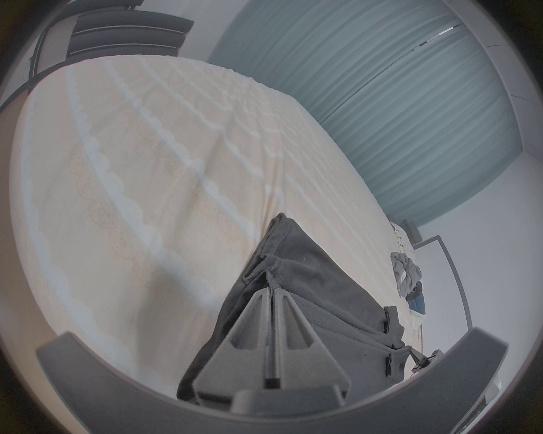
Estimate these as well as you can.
Say which is more distant from the camera: point (181, 287) or point (245, 140). Answer: point (245, 140)
From this vantage point, how far off is point (246, 125)? Measure in centimetres. Round it. Leave out the unit. Answer: 25
How much distance lies between point (245, 140) and point (246, 125), point to point? Measure in centimetres. Round it. Leave out the unit. Answer: 6
Compared with point (181, 277), is point (368, 281) closer to the camera? True or false? Answer: false
How far from the camera would you say point (351, 251) is? Measure in centimetres. Round it. Leave out the unit. Answer: 29
Estimate depth: point (225, 320). Measure in centimetres. Round it. Leave out the unit. Answer: 9
How far is point (181, 277) away from point (351, 251)? Measure in centimetres. Round it. Leave out the unit. Answer: 32
